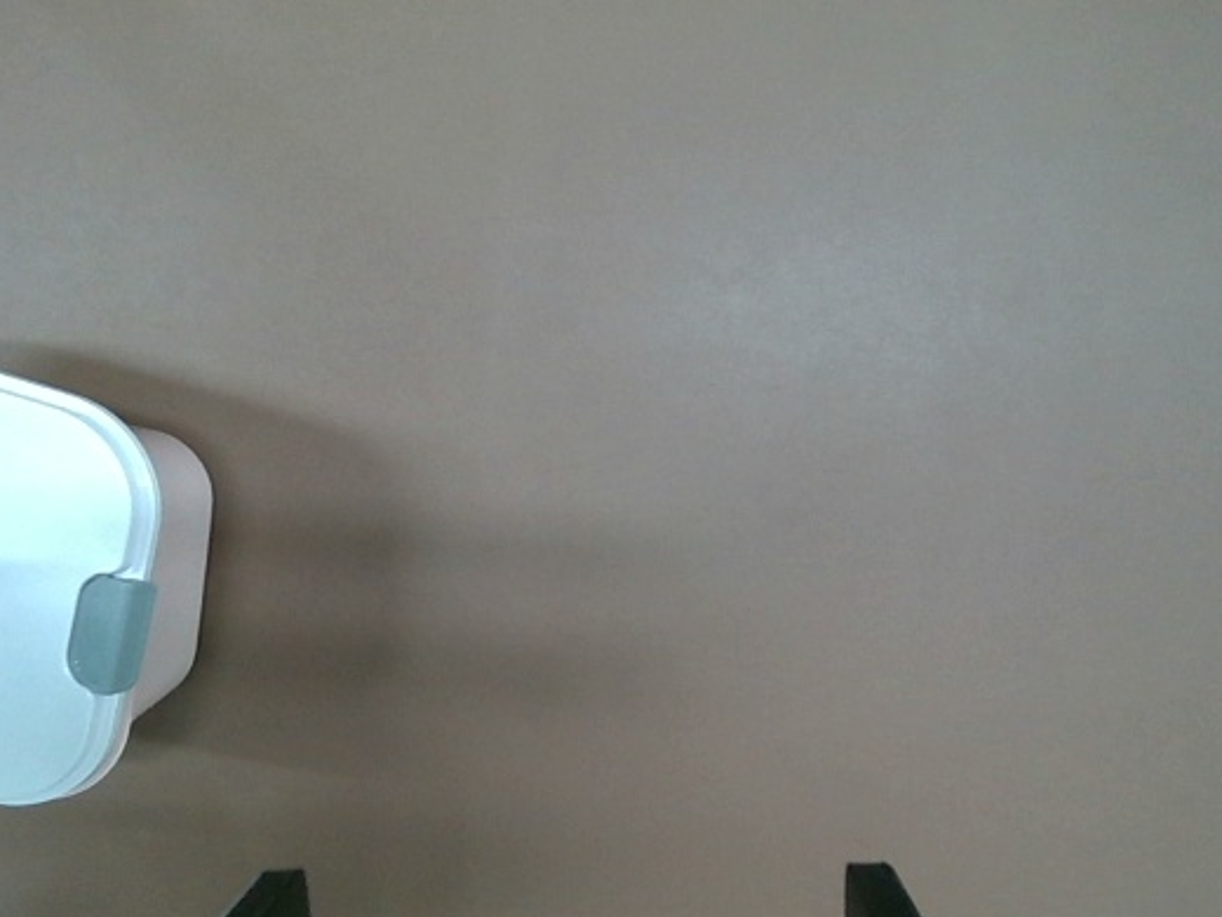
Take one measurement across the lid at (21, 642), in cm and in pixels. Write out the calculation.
True size: about 24.2 cm
Edges: (21, 382), (21, 802)
Size in pixels = 802 - 382 = 420 px
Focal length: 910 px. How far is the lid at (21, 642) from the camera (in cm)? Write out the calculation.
Distance = focal length * true size / size in pixels = 910 * 24.2 / 420 = 52.4 cm
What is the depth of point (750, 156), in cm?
59.7
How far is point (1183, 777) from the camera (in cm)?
65.3
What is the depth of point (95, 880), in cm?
70.3
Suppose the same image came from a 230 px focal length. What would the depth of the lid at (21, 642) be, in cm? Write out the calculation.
Distance = focal length * true size / size in pixels = 230 * 24.2 / 420 = 13.3 cm
